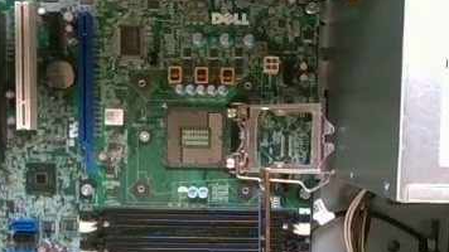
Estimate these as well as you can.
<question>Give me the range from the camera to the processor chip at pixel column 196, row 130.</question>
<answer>It's roughly 35.7 centimeters from the lens.</answer>
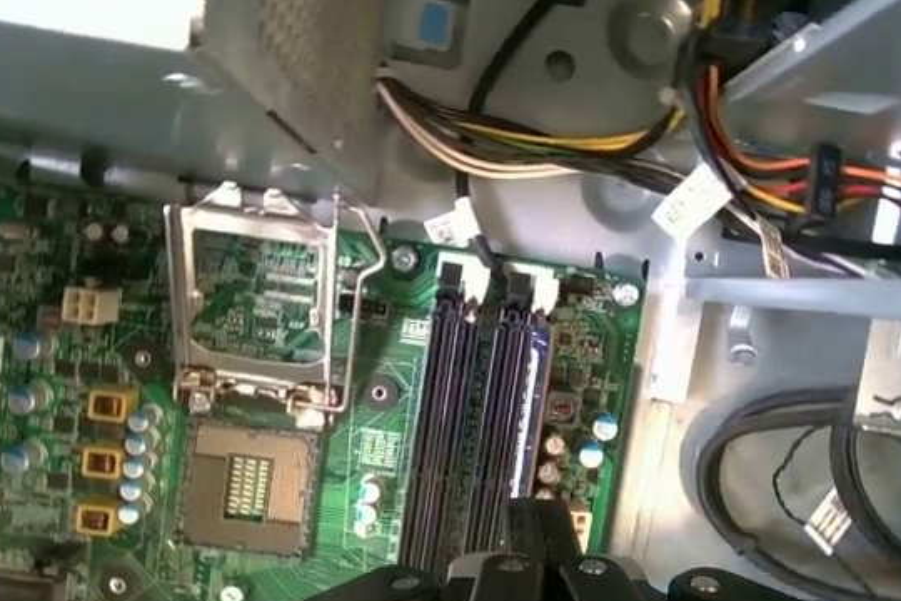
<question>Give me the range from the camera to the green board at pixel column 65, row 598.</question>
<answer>It's roughly 21.3 centimeters from the lens.</answer>
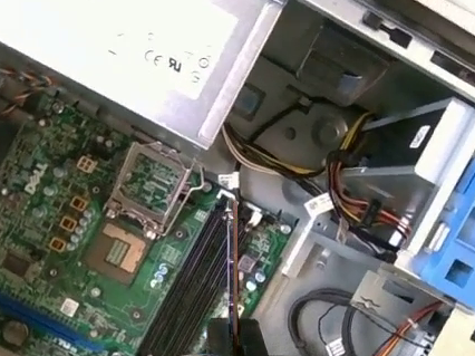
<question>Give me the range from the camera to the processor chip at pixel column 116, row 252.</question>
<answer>It's roughly 35.4 centimeters from the lens.</answer>
